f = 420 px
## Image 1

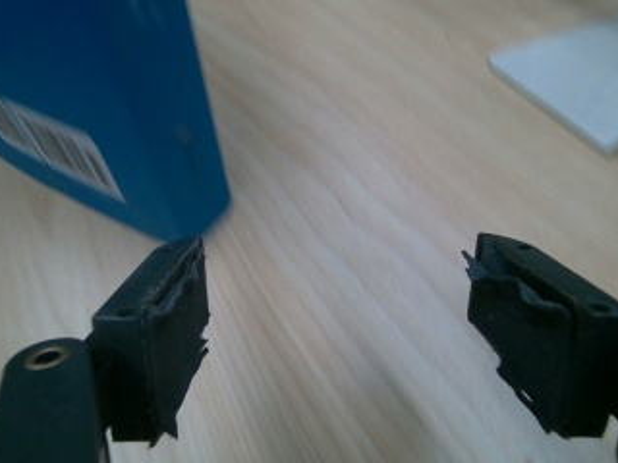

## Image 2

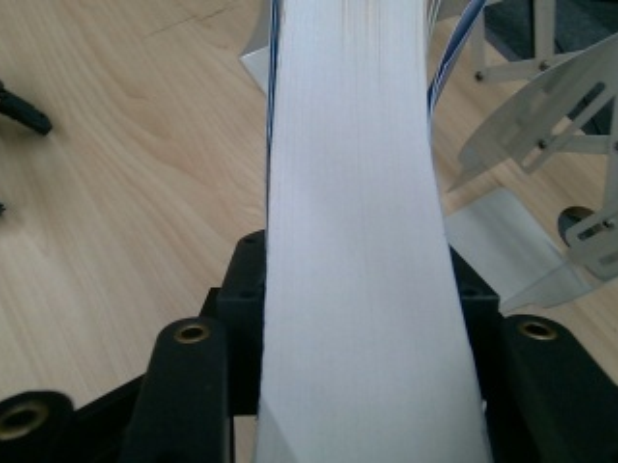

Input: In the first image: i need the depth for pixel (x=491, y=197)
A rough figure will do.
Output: 7 inches
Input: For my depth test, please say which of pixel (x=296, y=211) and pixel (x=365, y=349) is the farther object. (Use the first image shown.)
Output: Pixel (x=296, y=211)
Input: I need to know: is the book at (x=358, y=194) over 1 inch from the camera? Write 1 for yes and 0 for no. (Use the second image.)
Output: 1
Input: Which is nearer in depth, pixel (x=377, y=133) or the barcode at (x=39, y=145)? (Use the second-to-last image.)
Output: The barcode at (x=39, y=145)
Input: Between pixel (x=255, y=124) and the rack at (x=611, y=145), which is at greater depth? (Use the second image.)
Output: Pixel (x=255, y=124)
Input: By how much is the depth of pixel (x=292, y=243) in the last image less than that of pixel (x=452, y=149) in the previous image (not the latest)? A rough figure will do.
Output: 4 inches
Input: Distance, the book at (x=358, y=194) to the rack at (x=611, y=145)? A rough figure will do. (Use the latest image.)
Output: 11 inches
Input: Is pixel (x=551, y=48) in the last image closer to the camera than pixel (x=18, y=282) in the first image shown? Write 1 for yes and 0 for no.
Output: 0
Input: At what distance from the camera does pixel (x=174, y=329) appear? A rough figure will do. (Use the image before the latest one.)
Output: 3 inches
